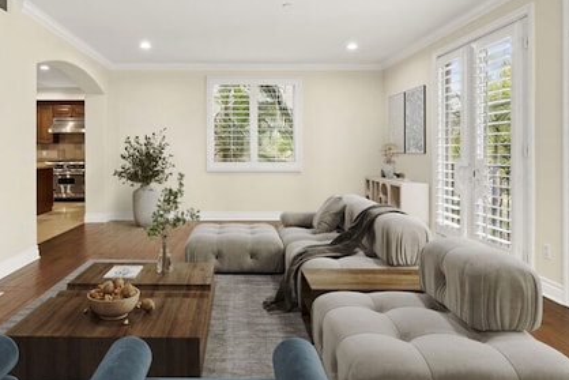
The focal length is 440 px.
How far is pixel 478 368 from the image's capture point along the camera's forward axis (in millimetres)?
1657

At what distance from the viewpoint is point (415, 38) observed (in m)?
6.00

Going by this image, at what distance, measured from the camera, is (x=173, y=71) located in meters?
7.06

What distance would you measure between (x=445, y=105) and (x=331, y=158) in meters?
2.46

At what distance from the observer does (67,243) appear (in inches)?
214

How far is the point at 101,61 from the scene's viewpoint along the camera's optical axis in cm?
643

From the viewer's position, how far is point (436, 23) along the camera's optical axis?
5.31 metres

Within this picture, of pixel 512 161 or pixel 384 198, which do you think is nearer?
pixel 512 161

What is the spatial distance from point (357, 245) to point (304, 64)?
4466mm

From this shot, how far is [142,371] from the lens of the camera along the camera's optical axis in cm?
121

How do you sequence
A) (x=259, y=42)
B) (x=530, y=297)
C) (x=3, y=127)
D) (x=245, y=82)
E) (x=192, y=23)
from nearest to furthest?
(x=530, y=297), (x=3, y=127), (x=192, y=23), (x=259, y=42), (x=245, y=82)

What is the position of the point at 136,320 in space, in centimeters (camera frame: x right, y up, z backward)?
(-78, -69, -229)

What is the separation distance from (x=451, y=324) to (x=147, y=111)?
20.2ft

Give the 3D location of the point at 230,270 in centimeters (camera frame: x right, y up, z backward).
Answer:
(-51, -73, -407)

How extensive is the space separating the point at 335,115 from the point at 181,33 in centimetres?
320

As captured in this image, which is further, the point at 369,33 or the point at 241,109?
the point at 241,109

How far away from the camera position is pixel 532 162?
3992 millimetres

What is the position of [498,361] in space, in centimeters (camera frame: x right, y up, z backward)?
(74, -59, -171)

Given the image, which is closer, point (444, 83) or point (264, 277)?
point (264, 277)

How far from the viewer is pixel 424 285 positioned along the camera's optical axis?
7.97 ft

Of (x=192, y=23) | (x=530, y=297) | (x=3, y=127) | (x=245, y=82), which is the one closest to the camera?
(x=530, y=297)

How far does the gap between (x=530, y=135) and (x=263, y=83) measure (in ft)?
14.0

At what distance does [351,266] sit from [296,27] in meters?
3.15
